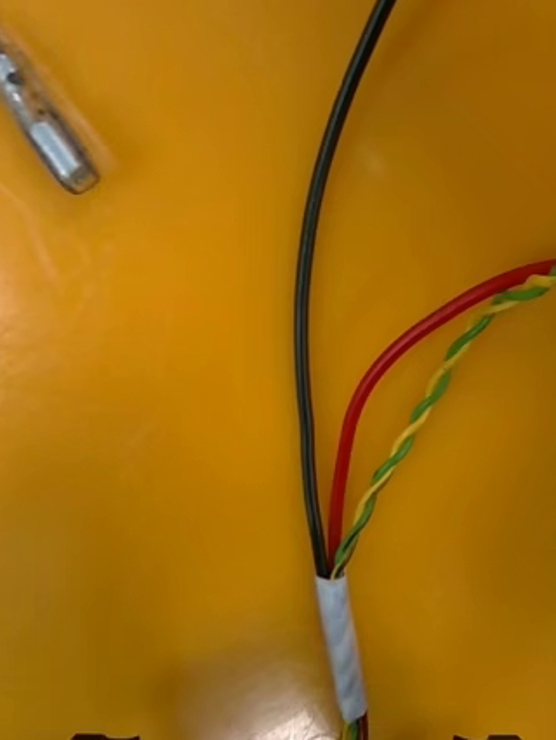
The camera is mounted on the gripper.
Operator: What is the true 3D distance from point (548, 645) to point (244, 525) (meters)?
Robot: 0.052 m
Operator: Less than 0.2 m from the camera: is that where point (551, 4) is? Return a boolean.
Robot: true
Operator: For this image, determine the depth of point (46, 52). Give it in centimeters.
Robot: 8.7 cm
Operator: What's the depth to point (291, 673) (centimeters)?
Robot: 10.6 cm
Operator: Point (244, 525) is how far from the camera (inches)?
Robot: 4.0 in
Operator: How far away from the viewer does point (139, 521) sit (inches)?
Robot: 4.0 in
